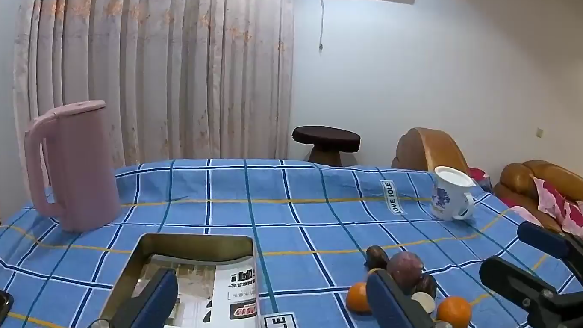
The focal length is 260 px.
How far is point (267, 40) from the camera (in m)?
1.99
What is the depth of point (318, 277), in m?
0.33
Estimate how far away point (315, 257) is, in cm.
36.6
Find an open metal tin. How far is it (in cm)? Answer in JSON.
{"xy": [199, 307], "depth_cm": 26.8}
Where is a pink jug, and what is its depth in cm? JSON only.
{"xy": [70, 170], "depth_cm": 33.8}
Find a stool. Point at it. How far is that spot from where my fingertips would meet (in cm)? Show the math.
Where the fingertips would meet: at (269, 268), depth ≈ 13.1 cm
Stool: at (325, 143), depth ≈ 216.6 cm
Forward = object depth - fingertip depth = 216.6 - 13.1 = 203.5 cm
Right of the fingertips ≈ 47.2 cm
Down from the fingertips ≈ -51.6 cm
Distance = sqrt(forward^2 + right^2 + down^2) = sqrt(203.5^2 + 47.2^2 + (-51.6)^2) = 215.2 cm
